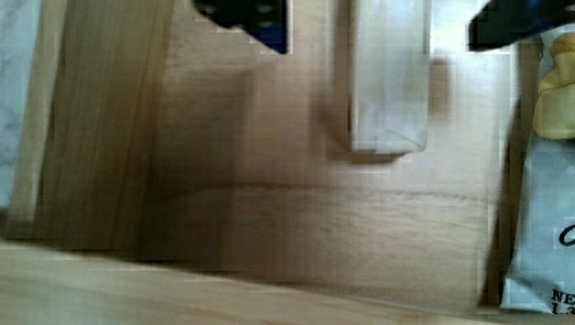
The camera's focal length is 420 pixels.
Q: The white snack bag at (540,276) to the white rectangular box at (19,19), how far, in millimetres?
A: 306 millimetres
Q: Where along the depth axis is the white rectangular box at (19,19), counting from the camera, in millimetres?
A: 247 millimetres
